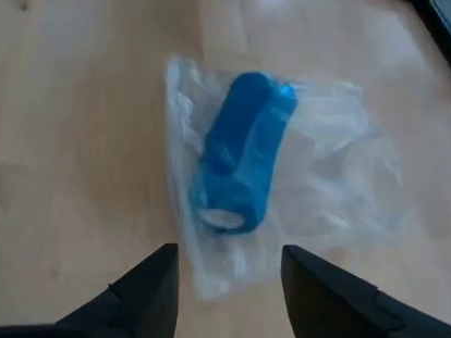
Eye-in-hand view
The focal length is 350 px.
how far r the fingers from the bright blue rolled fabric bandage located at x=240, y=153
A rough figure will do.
I'd put it at 0.09 meters.
